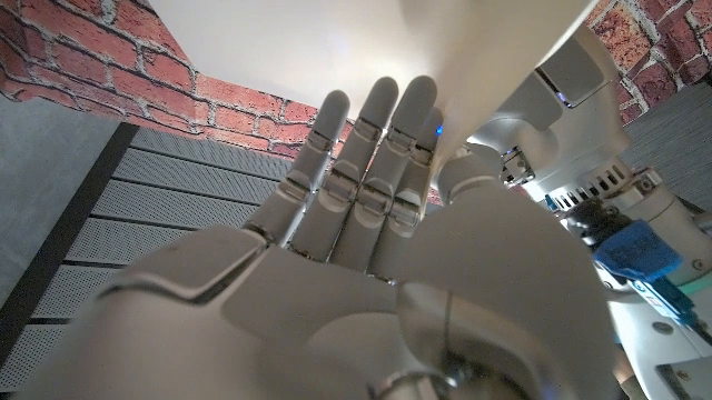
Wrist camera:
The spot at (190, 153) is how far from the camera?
142.8 cm

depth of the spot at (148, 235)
112.8 cm

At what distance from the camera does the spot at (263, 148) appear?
71.6 cm

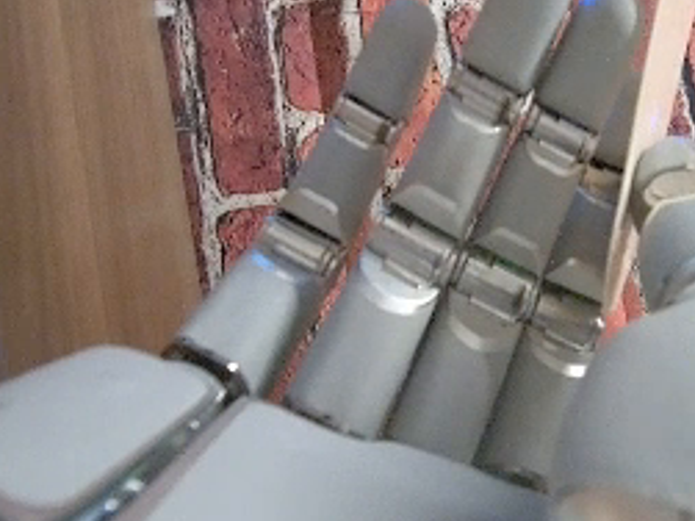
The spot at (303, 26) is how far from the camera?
53.1 cm

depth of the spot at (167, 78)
52.5 cm

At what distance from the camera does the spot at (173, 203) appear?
47.1 cm

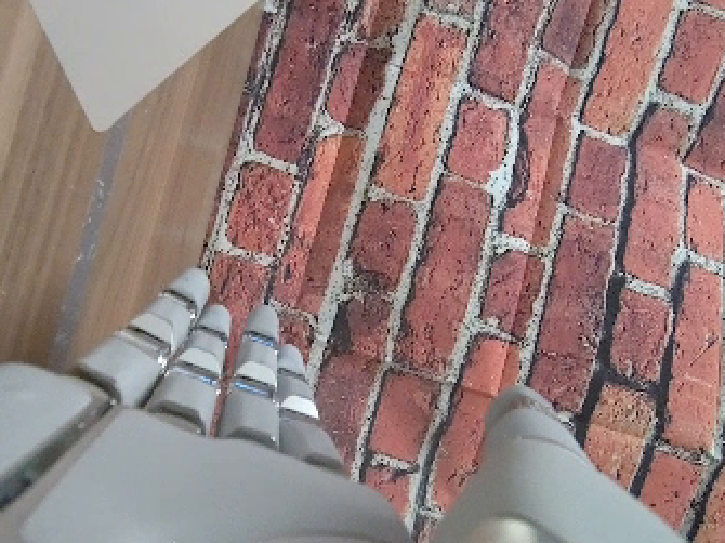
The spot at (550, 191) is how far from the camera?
56.6 cm

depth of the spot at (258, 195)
50.3 cm

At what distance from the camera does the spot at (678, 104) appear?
61.6 cm

